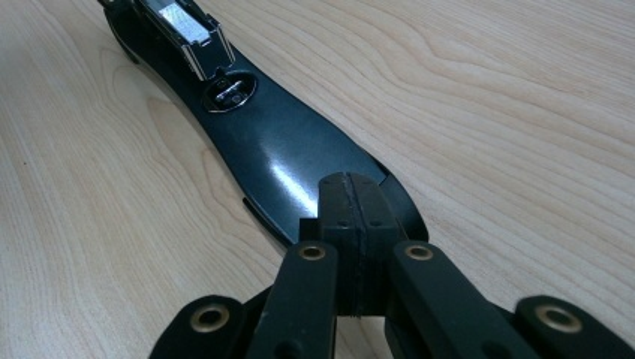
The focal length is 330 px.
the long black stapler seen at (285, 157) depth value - 133 millimeters.
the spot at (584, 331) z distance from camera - 52 millimeters.
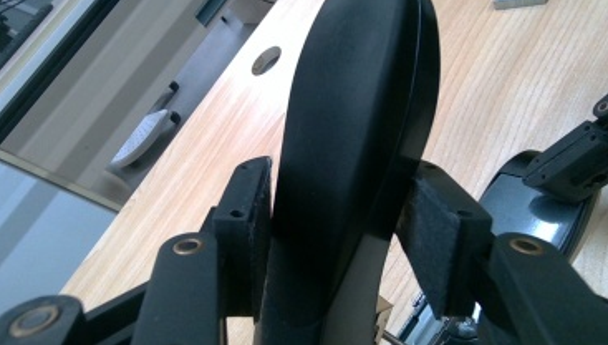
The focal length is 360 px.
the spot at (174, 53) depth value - 1441 millimeters.
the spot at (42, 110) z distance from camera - 1166 millimeters.
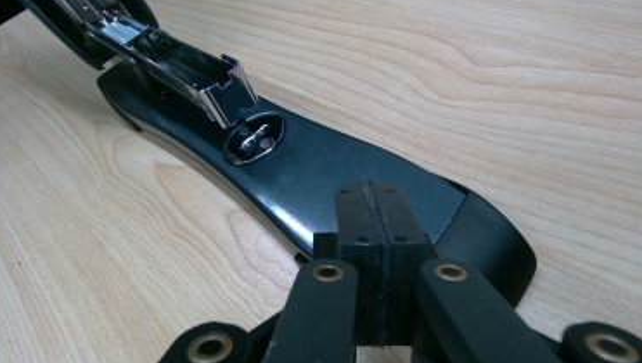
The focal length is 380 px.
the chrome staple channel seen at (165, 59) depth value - 158 millimeters.
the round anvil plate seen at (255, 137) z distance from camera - 153 millimeters.
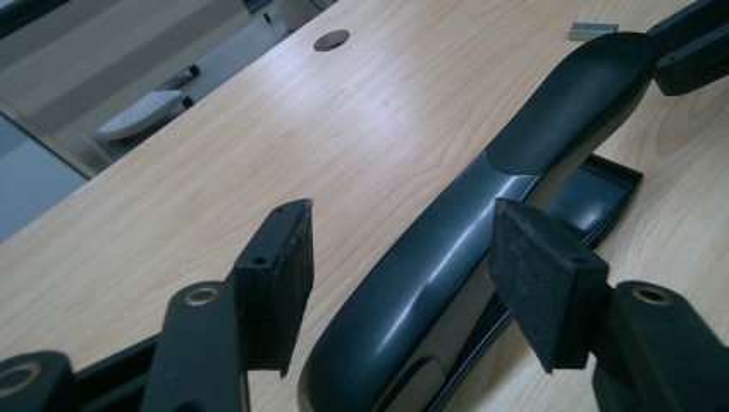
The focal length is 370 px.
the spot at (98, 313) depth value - 304 millimeters.
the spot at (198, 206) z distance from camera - 349 millimeters.
